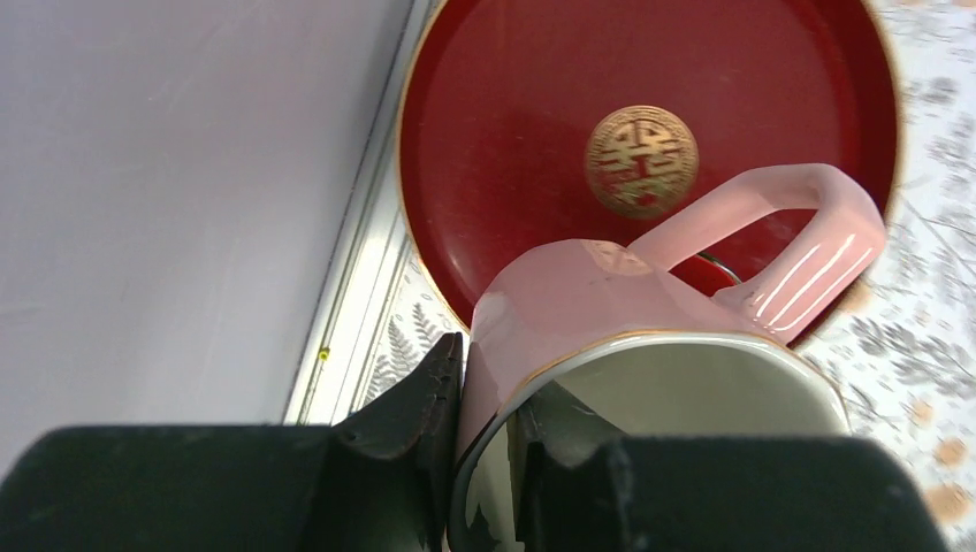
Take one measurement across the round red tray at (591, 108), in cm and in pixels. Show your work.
Actual span ≈ 29.4 cm
Edges: (401, 177), (883, 45)
Apparent span = √((883 - 401)² + (177 - 45)²) = 500 px
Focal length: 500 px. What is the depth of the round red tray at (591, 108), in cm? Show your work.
Distance = focal length × actual span / apparent span = 500 × 29.4 / 500 = 29.4 cm
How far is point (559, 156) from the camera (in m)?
0.312
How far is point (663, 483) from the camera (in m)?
0.032
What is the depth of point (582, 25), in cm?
30.2
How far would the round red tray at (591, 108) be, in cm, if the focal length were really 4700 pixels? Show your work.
Distance = focal length × actual span / apparent span = 4700 × 29.4 / 500 = 276.4 cm
